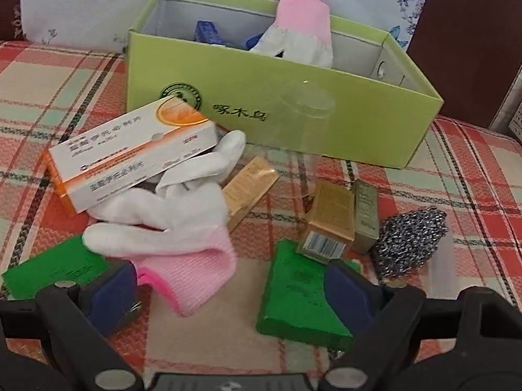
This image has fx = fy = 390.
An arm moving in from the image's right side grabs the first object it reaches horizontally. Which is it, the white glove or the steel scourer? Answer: the steel scourer
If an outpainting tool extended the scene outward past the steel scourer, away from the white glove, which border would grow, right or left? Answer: right
